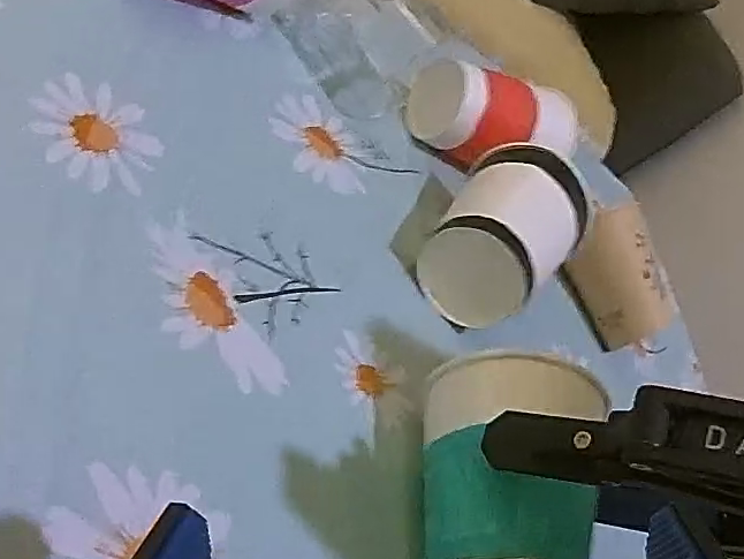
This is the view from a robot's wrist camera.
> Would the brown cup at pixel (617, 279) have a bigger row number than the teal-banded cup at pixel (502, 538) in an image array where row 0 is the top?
no
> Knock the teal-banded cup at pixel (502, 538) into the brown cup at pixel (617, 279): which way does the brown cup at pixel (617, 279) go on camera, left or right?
right
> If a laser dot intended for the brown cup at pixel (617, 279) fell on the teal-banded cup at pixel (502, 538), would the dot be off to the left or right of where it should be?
left
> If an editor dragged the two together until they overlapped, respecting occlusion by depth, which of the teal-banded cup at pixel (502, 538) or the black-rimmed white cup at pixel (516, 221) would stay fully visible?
the teal-banded cup
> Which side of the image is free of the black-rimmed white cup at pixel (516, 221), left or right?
left
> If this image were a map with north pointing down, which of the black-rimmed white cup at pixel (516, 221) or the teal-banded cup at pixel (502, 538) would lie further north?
the teal-banded cup
